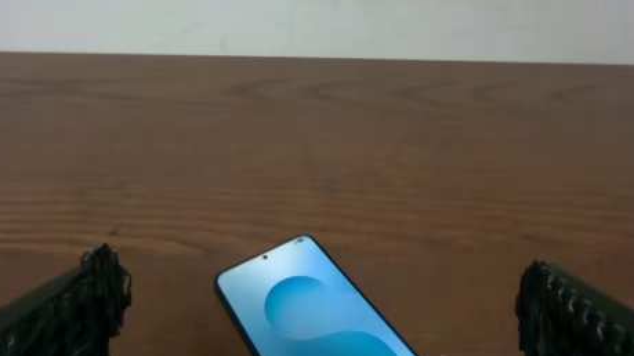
The end effector points straight at the phone after shifting 0.2 inches left and 5.9 inches down.
Only counting the approach direction, the phone is forward of the fingertip plane by 4.4 inches.
